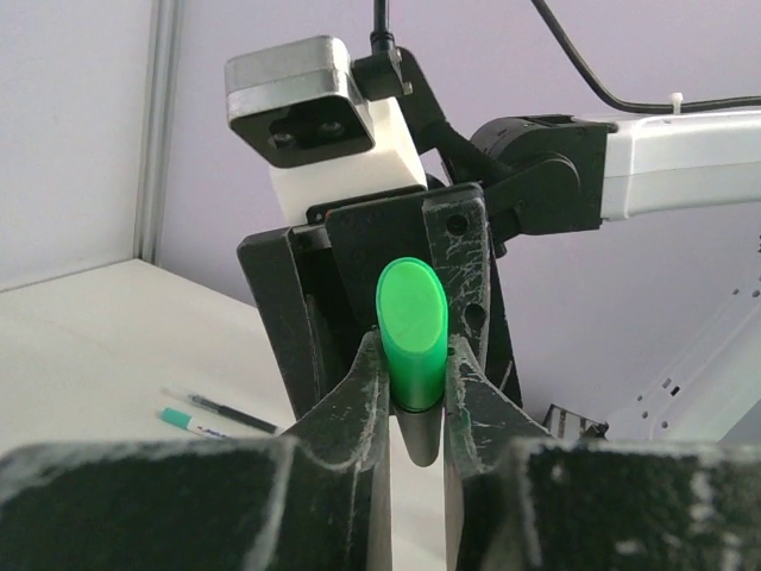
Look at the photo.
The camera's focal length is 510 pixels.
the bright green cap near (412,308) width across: 0.6 in
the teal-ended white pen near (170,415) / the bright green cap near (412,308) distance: 19.4 in
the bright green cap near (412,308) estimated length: 1.4 in
